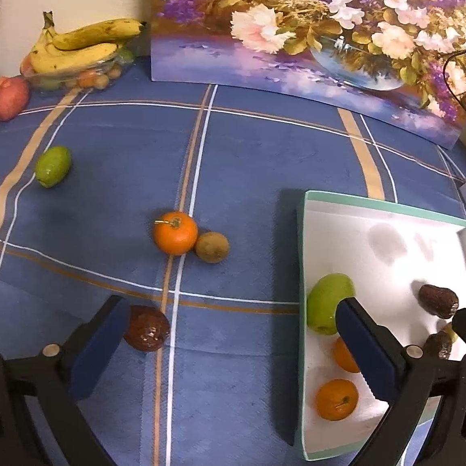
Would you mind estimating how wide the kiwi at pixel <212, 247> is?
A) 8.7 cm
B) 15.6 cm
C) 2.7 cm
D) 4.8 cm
C)

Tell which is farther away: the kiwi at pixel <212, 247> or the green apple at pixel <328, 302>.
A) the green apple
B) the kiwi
B)

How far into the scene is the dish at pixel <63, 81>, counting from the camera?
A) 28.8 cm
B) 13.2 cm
A)

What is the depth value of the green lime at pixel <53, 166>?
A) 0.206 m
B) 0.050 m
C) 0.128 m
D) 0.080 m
A)

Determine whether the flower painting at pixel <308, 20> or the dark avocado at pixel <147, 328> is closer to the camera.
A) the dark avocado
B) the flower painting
A)

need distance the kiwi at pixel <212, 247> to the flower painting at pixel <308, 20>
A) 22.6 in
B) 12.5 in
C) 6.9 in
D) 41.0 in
B)

